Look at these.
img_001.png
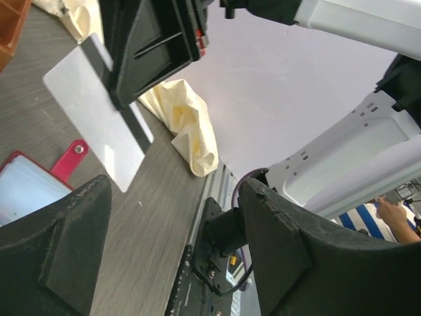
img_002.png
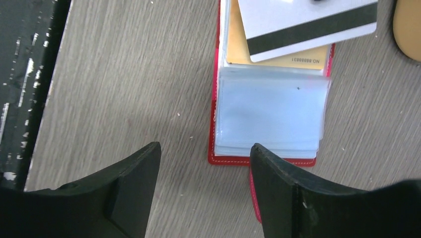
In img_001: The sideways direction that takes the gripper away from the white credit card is right.
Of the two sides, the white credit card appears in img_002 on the right.
